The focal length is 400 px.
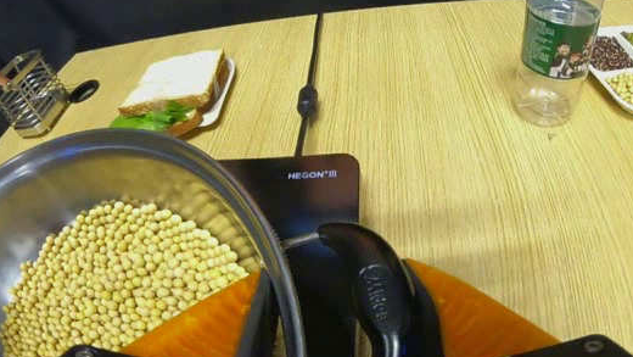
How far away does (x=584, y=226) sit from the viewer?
0.25m

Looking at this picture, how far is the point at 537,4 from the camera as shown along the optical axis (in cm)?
23.2

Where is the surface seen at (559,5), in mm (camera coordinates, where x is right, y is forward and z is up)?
(179, 216, 133)

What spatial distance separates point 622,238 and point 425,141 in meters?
0.20

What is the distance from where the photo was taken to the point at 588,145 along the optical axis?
0.951 ft

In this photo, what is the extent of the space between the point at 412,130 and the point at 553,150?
13.4 cm

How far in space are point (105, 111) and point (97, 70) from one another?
6.25 inches

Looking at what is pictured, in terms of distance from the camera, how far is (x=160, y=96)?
38.6 cm

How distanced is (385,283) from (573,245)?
205 mm

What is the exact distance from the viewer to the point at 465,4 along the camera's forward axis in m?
0.48

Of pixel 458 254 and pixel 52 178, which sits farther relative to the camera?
pixel 458 254

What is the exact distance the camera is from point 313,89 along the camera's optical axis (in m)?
0.38

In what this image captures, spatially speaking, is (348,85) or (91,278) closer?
(91,278)

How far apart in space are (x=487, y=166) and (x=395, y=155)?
8.2 centimetres

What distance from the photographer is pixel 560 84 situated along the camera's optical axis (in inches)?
10.75

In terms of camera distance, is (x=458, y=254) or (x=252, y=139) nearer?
(x=458, y=254)

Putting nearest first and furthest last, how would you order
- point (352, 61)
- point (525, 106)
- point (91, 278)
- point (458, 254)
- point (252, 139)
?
point (91, 278) < point (458, 254) < point (525, 106) < point (252, 139) < point (352, 61)

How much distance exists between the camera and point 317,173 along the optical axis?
0.27 metres

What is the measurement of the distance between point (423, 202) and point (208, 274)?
0.584 feet

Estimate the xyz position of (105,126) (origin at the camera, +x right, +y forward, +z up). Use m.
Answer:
(-0.275, 0.450, 0.064)

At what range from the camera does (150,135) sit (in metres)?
0.19

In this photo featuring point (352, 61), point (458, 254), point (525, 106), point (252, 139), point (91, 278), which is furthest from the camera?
point (352, 61)

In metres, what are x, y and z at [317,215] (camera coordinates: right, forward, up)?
(0.000, 0.246, -0.027)
